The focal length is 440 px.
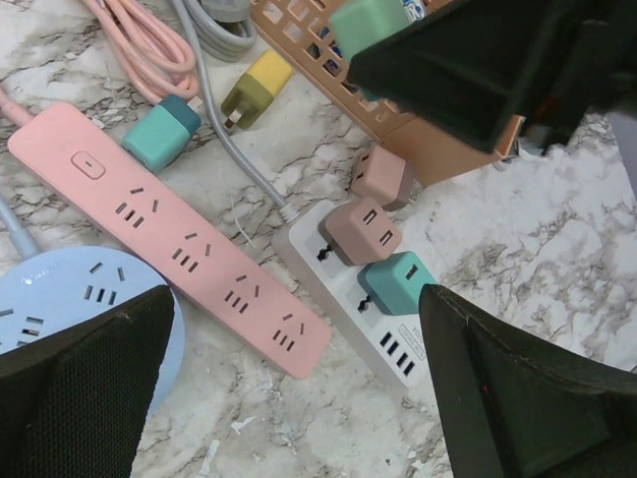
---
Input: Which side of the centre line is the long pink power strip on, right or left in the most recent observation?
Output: Left.
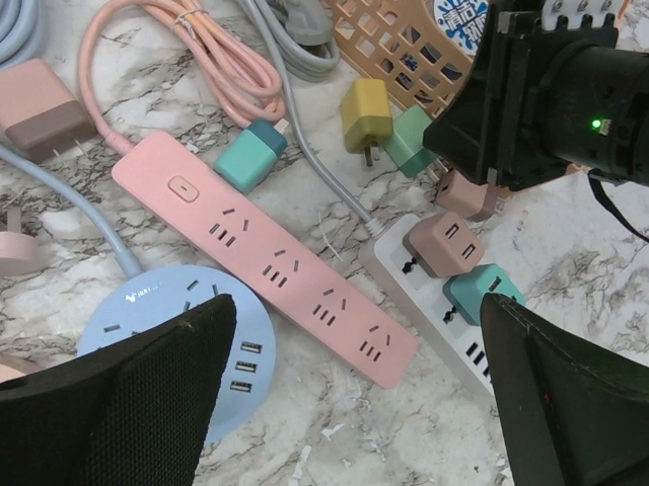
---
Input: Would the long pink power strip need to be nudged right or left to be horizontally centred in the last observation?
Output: Right.
